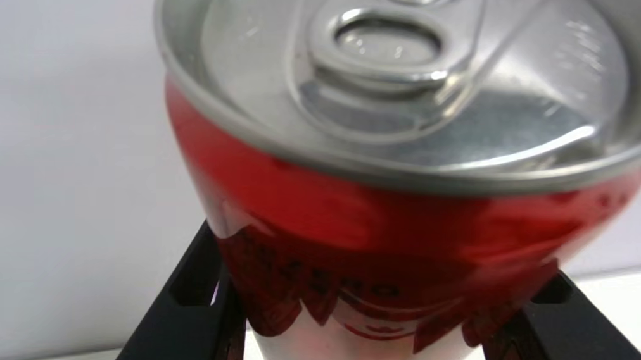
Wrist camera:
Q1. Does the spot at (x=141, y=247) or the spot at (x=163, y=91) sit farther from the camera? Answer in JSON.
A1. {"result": "spot at (x=141, y=247)"}

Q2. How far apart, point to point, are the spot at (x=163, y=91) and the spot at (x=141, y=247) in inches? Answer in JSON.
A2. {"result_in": 4.5}

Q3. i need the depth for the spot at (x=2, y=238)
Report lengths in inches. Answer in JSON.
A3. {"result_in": 9.5}

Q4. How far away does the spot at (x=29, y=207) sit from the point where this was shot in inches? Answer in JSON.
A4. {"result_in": 9.1}

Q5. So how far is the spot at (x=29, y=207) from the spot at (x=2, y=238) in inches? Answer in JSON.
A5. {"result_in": 1.3}

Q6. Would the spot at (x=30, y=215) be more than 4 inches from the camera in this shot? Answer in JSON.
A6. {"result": true}

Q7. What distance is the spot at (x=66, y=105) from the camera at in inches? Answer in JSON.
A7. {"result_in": 7.8}

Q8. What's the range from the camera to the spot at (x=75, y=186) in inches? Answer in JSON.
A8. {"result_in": 8.9}

